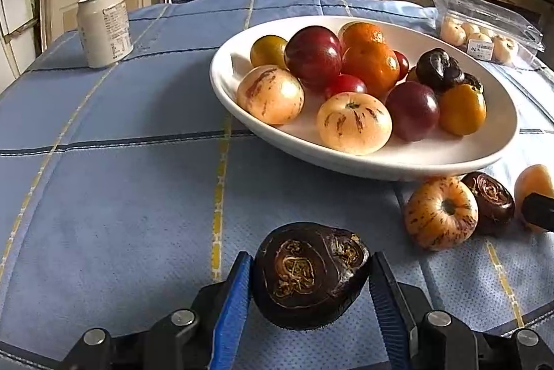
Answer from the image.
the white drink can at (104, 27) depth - 25.5 cm
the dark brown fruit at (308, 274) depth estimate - 10.9 cm
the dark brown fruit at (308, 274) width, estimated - 4.2 cm
